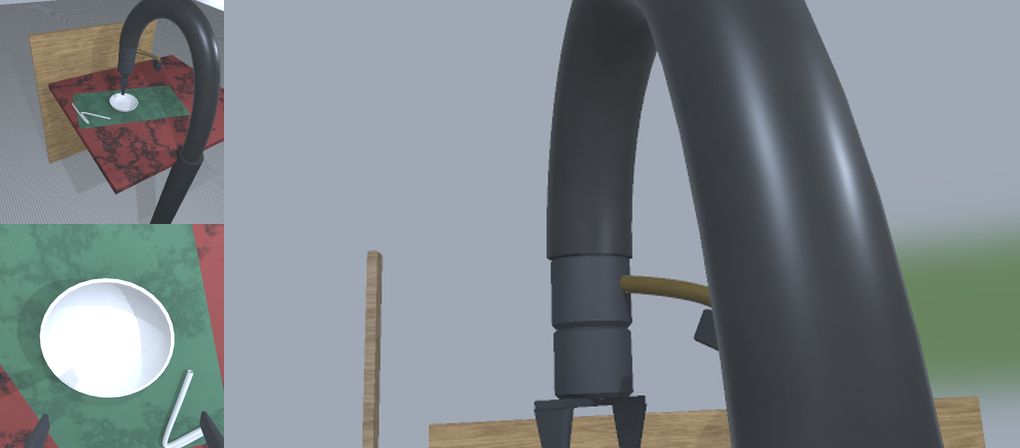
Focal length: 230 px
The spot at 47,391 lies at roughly 27 cm from the camera.
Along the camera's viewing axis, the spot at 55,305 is 19 cm out.
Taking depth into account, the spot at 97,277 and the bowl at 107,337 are 6 cm apart.
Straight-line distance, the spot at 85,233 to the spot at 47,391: 18 cm.
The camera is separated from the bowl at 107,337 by 23 cm.
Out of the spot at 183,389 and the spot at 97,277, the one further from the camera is the spot at 183,389.
